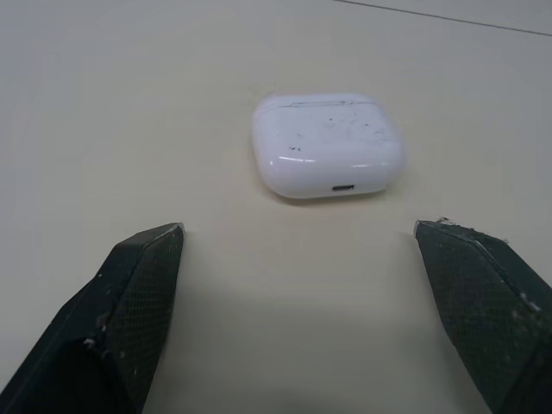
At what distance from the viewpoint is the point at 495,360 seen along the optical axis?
2.52 inches

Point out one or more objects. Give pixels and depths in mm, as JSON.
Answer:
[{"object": "earbud case", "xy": [328, 145], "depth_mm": 109}]

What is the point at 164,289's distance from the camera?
81 mm

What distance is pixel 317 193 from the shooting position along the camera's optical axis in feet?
0.362

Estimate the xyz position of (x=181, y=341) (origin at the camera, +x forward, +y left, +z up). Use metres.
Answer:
(0.087, 0.025, -0.034)

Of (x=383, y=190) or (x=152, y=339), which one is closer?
(x=152, y=339)

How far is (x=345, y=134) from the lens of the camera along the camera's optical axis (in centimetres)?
11.2

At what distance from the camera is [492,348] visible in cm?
6.5

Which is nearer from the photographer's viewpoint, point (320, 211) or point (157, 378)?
point (157, 378)

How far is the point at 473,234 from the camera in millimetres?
77

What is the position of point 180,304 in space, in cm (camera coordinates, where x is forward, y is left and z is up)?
(9.4, 2.7, -2.6)

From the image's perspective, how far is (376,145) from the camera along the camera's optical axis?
10.9 cm

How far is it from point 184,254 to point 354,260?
5.2 cm

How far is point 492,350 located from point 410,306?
3.1 centimetres

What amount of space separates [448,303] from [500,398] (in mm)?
23

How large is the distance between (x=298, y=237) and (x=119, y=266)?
0.186 feet

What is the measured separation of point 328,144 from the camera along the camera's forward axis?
0.358 ft

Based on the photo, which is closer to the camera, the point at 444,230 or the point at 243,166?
the point at 444,230
